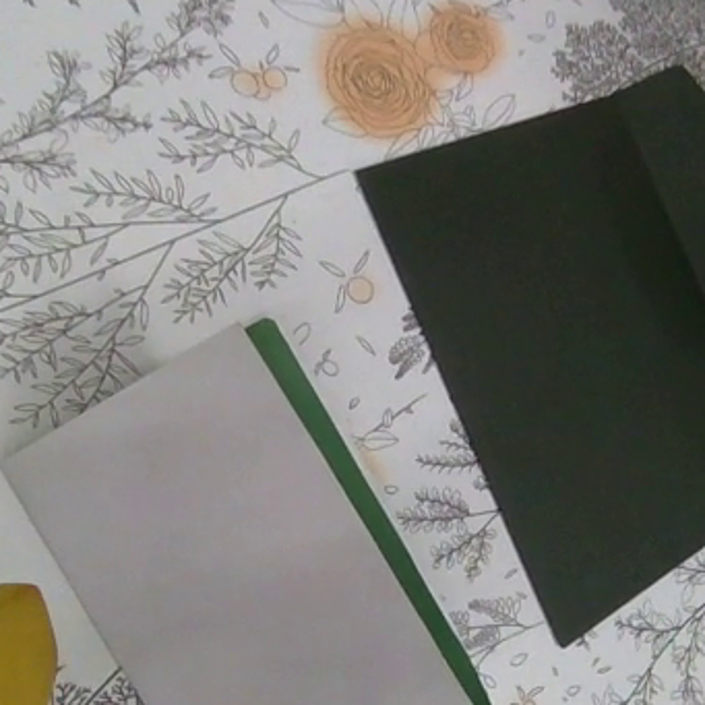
**Question:** Suppose the envelope were placed in the letter's spot. Would it appear smaller in the camera image than it does now?
**Answer:** no

**Question:** If the photo is trimmed a little at a time from the bottom, which of the envelope or the letter gets cut off first?
**Answer:** the letter

**Question:** Suppose the letter stays put and the envelope gets nudged toward it. Seen from the camera, does the envelope slide right or left?
**Answer:** left

**Question:** Held up as a printed transparency and seen from its printed side, which side of the letter would the envelope be on, right or left?
**Answer:** right

**Question:** Suppose a cable pulls the letter and the envelope toward the lens at the same speed. Does the letter arrive first?
**Answer:** yes

